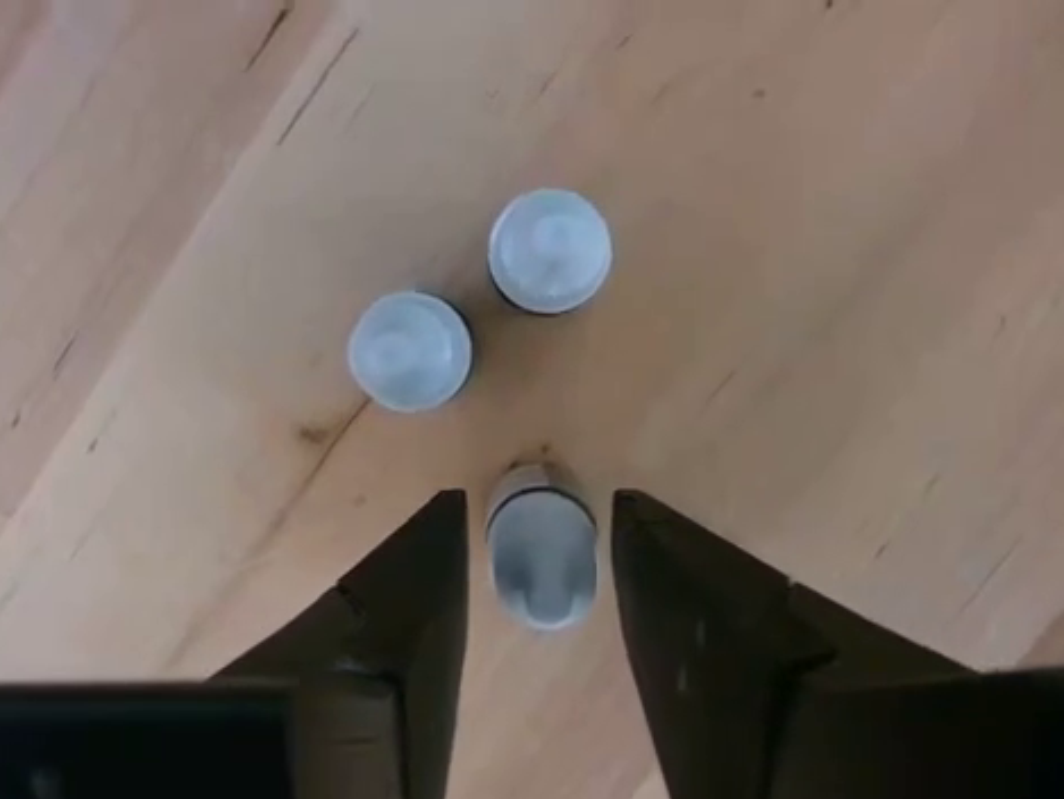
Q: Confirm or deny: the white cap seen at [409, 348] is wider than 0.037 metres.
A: No
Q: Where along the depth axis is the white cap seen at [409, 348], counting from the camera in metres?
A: 0.10 metres
